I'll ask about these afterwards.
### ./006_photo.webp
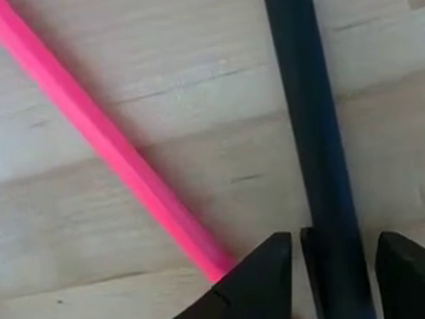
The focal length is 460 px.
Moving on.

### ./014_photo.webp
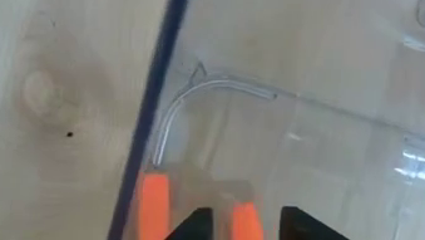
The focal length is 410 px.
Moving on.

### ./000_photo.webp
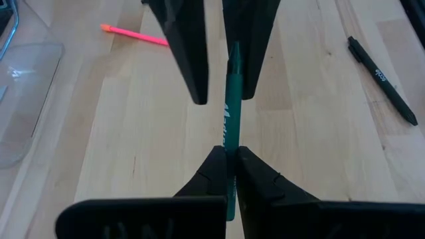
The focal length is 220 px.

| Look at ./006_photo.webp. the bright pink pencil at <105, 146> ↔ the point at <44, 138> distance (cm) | 1.6 |
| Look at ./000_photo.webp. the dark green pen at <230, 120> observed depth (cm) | 10.4 |
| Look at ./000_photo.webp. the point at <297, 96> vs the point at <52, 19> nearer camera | point at <297, 96> |
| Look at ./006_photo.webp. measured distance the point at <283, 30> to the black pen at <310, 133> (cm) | 2.1 |
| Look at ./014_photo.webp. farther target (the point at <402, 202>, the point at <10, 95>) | point at <402, 202> |
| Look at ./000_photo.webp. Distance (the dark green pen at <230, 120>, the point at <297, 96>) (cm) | 21.7 |
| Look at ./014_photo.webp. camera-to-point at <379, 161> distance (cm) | 17.7 |
